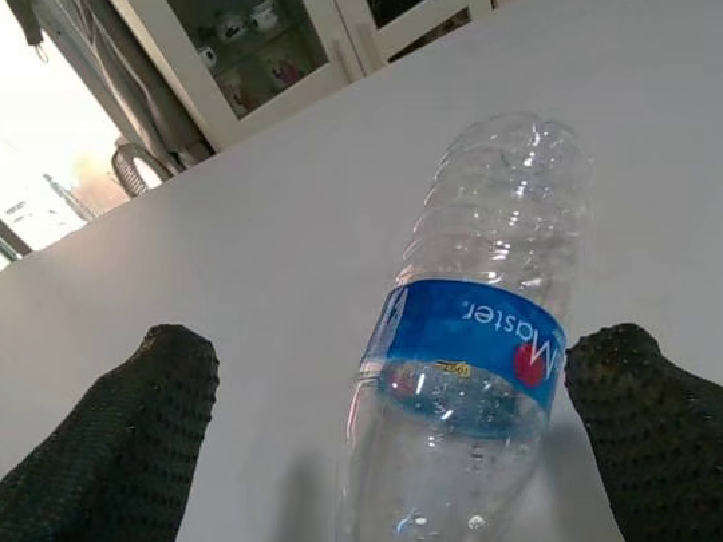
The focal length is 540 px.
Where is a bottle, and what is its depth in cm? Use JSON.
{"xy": [465, 351], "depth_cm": 12.4}
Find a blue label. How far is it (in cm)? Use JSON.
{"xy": [457, 324], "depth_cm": 12.7}
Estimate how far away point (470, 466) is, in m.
0.121
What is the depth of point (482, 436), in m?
0.121
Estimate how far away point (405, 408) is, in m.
0.125
